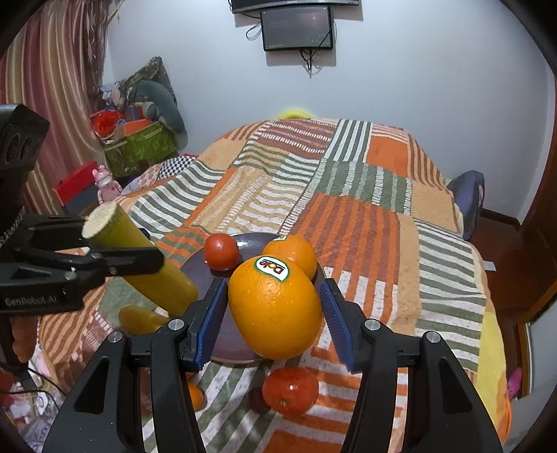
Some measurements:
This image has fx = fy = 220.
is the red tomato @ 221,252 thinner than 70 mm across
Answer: Yep
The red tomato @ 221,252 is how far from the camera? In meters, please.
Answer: About 0.262 m.
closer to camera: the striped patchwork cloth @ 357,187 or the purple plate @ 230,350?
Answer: Closer: the purple plate
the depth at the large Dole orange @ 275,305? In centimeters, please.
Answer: 9.4 cm or so.
